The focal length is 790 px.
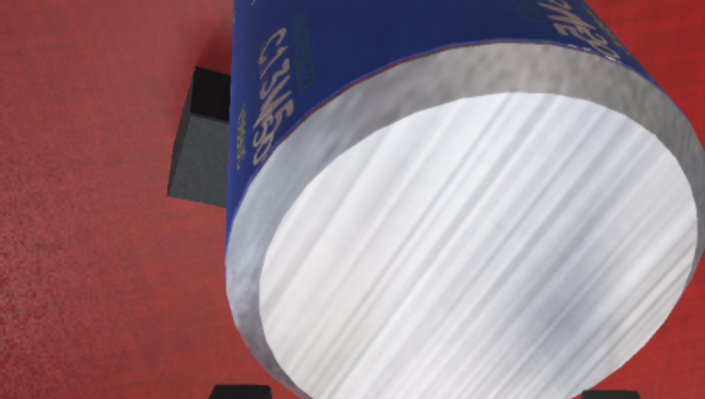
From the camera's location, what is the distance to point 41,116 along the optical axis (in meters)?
0.216

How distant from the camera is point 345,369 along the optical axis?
0.352 feet

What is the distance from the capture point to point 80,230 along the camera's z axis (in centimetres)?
23.9

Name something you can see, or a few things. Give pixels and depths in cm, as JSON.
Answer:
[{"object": "cube", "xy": [203, 141], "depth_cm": 19.6}, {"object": "can", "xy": [439, 156], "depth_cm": 8.9}]

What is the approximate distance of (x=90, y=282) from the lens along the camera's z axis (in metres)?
0.251

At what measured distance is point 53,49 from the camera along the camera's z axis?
8.10 inches

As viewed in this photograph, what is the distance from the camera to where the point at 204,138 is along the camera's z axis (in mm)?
196

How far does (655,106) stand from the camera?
0.296 ft

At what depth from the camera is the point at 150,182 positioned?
0.760 feet
